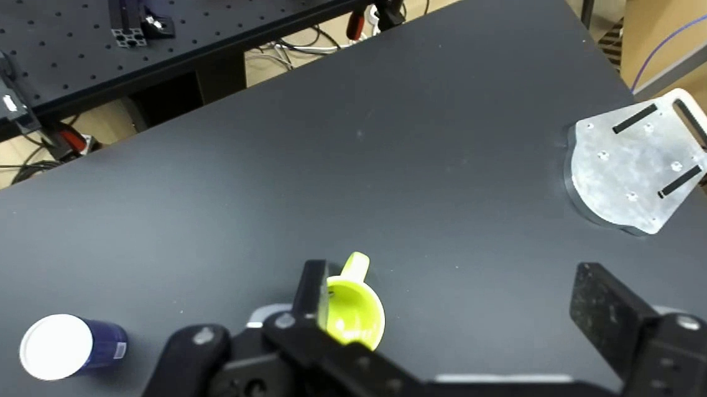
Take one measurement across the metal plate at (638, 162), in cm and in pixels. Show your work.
Physical size ~ 17.9 cm
Edge pixels: (593, 116), (686, 197)
Size in pixels = sqrt((686 - 593)**2 + (197 - 116)**2) = 123 px
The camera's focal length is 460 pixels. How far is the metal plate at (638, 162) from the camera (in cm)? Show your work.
Depth = focal length * physical size / size in pixels = 460 * 17.9 / 123 = 66.9 cm
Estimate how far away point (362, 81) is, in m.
0.62
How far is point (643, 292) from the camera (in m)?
0.63
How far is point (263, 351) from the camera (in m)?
0.11
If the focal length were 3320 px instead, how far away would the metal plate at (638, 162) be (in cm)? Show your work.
Depth = focal length * physical size / size in pixels = 3320 * 17.9 / 123 = 483.2 cm
